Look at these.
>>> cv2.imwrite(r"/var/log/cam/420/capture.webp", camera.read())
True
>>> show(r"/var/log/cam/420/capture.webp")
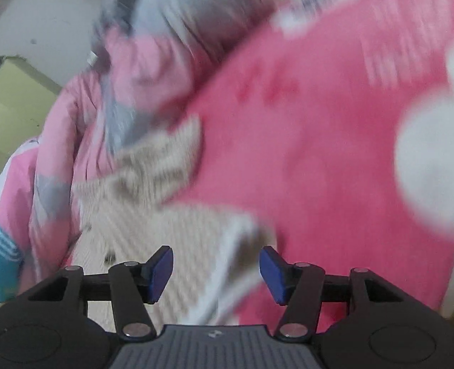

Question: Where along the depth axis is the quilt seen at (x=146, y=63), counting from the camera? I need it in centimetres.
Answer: about 56.1 centimetres

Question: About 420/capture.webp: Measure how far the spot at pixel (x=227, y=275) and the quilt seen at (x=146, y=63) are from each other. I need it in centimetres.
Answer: about 54.2 centimetres

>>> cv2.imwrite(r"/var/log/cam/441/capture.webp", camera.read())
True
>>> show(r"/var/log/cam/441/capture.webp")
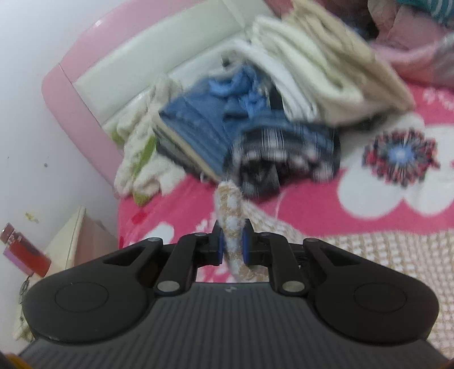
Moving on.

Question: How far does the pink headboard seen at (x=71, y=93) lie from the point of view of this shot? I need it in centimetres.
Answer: about 52.7 centimetres

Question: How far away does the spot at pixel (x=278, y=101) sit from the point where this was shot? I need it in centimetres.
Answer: about 34.6 centimetres

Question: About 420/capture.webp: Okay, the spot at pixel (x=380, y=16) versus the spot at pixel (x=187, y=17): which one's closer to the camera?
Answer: the spot at pixel (x=380, y=16)

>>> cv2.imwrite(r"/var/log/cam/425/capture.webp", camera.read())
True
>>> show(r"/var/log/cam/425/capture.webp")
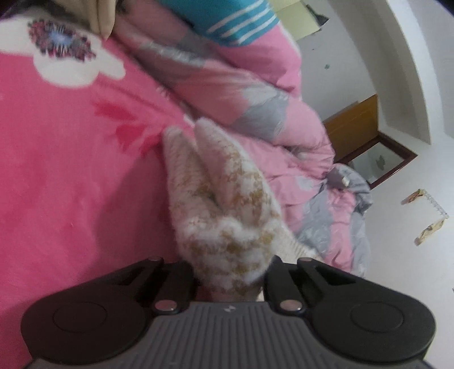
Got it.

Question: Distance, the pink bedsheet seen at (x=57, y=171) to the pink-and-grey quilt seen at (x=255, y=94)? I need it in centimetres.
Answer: about 45.0 centimetres

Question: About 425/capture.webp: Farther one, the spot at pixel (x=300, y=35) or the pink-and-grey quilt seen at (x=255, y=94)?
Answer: the spot at pixel (x=300, y=35)

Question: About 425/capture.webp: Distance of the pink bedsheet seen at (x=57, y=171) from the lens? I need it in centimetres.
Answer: about 12.5 centimetres

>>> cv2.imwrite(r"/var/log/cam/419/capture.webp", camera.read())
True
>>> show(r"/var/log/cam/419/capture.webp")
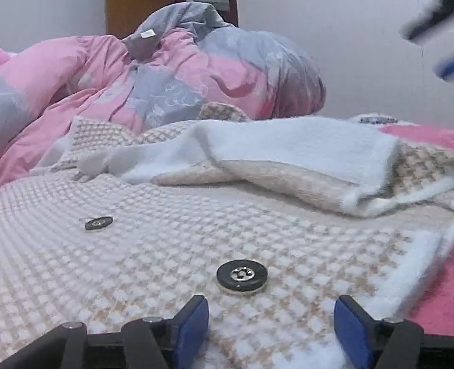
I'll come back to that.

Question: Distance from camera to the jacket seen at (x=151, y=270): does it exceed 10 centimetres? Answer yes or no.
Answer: yes

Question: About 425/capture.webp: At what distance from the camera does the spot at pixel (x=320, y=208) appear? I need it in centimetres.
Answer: about 64.6 centimetres

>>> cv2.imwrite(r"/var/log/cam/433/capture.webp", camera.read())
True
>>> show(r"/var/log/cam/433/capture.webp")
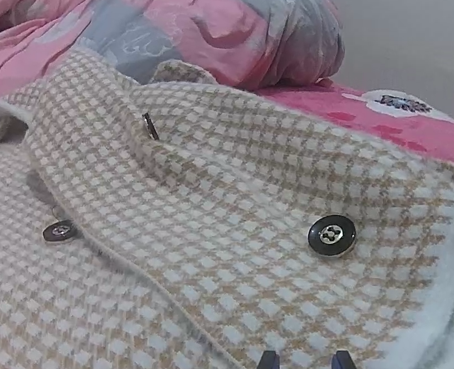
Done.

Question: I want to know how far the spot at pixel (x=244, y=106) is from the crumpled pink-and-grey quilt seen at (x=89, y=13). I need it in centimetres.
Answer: about 55.6 centimetres

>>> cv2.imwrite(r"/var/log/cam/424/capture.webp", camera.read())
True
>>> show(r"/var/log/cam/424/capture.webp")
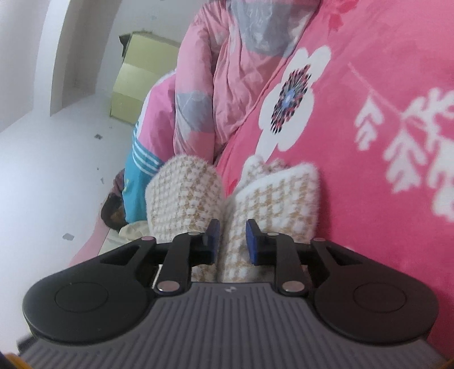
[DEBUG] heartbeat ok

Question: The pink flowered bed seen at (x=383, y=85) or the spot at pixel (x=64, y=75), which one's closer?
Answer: the pink flowered bed seen at (x=383, y=85)

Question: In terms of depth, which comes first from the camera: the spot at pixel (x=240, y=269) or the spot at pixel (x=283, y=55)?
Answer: the spot at pixel (x=240, y=269)

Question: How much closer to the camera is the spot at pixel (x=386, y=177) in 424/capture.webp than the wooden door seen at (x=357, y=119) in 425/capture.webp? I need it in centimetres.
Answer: 196.1 centimetres

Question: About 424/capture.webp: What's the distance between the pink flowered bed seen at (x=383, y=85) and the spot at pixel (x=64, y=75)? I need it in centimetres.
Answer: about 316.5 centimetres

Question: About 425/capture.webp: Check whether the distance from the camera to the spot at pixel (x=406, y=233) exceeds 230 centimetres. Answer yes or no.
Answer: no

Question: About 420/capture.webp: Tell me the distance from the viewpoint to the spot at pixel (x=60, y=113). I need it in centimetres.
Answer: about 77.1 centimetres

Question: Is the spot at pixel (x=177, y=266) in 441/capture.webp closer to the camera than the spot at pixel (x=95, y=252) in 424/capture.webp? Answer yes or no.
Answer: yes

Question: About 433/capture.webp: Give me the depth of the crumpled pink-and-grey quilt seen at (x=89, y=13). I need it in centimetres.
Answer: about 71.1 centimetres

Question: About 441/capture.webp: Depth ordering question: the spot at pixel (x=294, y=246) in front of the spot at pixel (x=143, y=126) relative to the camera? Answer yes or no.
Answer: yes

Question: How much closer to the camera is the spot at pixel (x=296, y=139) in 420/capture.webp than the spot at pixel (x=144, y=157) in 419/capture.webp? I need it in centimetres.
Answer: 25.4 centimetres

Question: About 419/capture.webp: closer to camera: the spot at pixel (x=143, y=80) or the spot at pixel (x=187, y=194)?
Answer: the spot at pixel (x=187, y=194)

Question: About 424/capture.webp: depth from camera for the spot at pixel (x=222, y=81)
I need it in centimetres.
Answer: about 61.7 centimetres

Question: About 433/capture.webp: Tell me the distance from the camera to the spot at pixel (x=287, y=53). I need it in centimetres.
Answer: about 75.9 centimetres

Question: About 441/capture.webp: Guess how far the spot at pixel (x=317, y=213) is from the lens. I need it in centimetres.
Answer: about 27.8 centimetres

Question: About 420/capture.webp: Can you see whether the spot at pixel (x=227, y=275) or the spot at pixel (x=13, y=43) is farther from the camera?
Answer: the spot at pixel (x=13, y=43)

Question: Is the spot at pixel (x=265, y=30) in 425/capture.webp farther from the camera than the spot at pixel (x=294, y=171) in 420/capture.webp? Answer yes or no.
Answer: yes

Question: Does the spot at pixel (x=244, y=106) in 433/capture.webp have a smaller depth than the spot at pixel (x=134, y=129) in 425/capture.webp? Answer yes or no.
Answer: no

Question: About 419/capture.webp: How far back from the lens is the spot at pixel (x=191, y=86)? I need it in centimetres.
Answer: about 76.3 centimetres

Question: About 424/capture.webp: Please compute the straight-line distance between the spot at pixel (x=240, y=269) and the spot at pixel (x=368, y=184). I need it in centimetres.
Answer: about 11.0 centimetres

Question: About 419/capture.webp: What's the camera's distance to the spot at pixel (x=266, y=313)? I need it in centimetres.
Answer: about 16.7 centimetres

